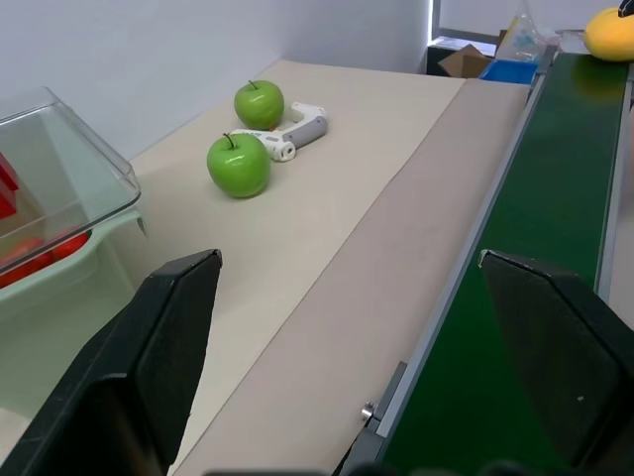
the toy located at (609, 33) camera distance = 18.7in
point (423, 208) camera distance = 17.0in
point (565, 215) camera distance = 11.6in
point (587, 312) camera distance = 2.7in
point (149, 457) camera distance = 2.6in
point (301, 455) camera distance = 10.4in
